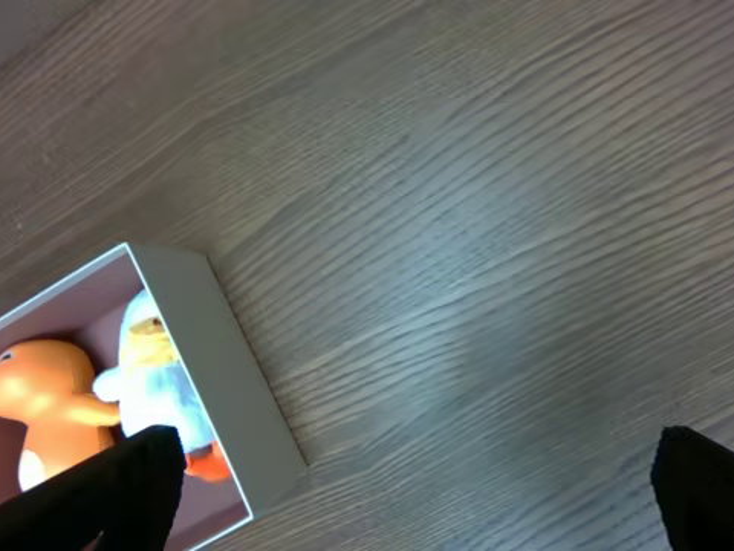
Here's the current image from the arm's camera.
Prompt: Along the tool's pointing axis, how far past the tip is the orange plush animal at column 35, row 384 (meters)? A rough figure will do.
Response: approximately 0.22m

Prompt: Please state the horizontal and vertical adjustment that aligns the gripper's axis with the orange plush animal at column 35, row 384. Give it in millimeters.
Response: left: 276mm; down: 152mm

